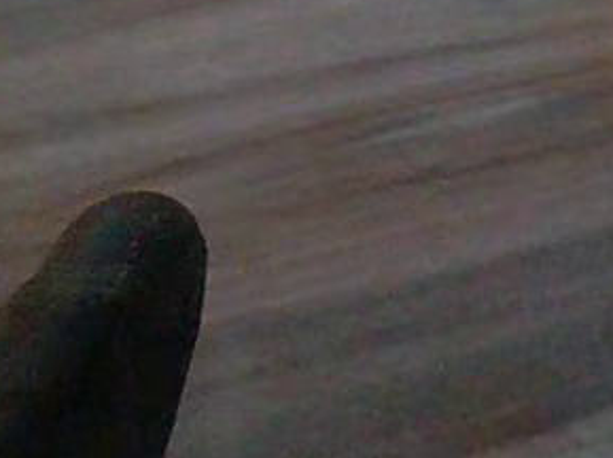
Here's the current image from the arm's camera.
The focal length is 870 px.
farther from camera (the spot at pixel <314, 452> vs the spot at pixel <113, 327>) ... the spot at pixel <314, 452>
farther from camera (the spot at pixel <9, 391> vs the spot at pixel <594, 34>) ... the spot at pixel <594, 34>
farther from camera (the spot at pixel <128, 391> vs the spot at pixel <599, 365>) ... the spot at pixel <599, 365>
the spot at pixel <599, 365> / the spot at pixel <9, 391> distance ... 14.2 centimeters
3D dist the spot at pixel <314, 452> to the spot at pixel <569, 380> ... 5.5 centimeters
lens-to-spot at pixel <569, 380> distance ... 17.9 centimeters
